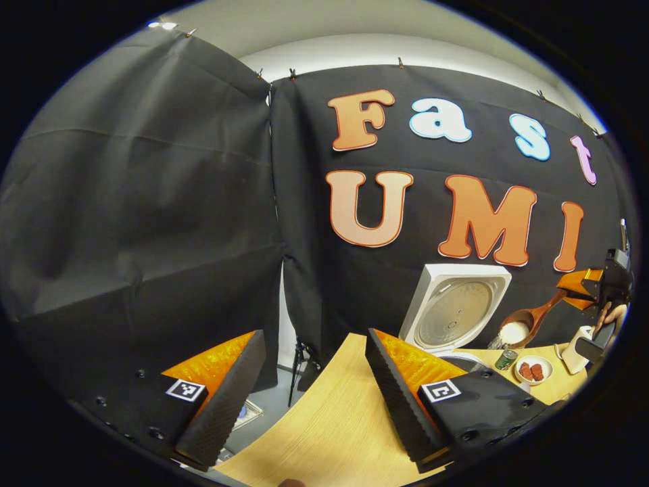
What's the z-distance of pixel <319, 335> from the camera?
approximately 99.9 cm
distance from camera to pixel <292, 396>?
approximately 97.8 cm
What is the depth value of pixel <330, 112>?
approximately 74.5 cm
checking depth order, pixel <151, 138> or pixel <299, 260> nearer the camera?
pixel <151, 138>
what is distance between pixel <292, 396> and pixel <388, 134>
approximately 158.4 cm
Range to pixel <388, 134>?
approximately 68.2 cm
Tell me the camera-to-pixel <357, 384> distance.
approximately 49.0 cm
